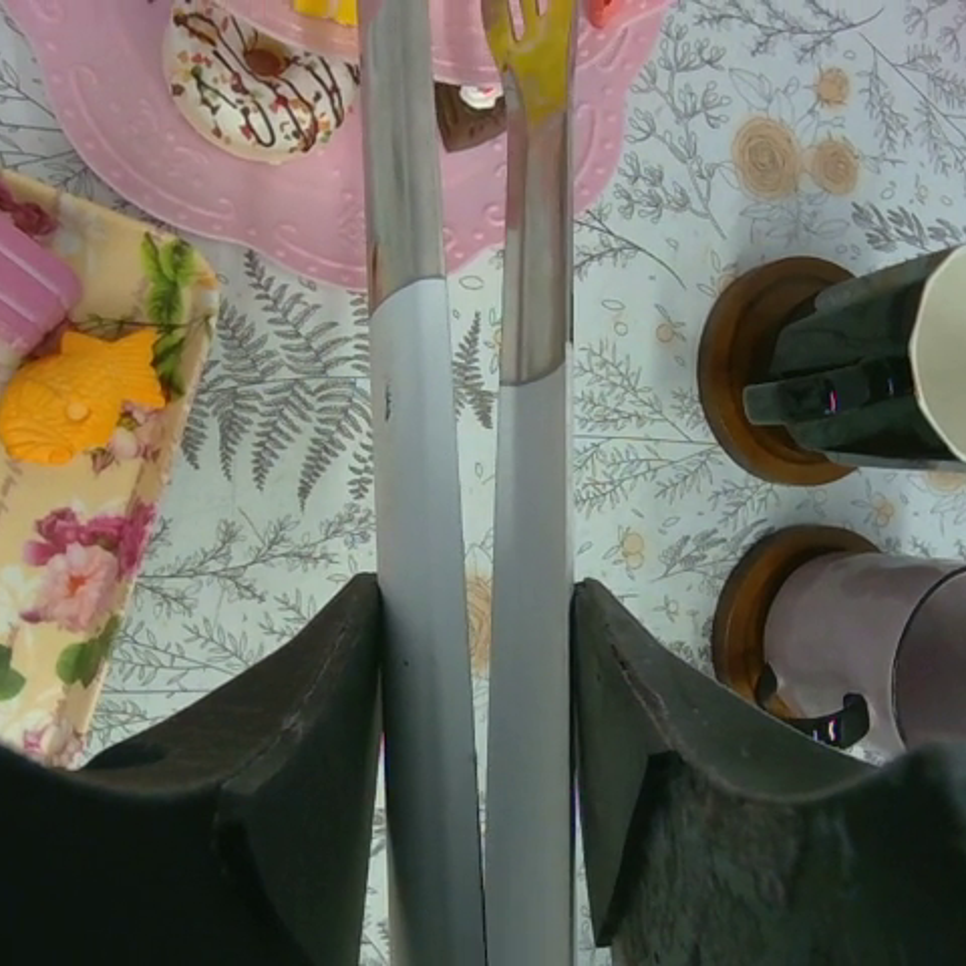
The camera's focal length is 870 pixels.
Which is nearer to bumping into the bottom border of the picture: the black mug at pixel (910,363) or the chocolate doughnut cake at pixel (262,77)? the black mug
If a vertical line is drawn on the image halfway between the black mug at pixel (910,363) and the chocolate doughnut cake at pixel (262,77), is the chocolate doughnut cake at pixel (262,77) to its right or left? left
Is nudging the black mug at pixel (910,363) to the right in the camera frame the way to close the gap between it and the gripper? no
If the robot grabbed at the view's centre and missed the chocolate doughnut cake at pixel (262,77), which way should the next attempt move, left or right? left
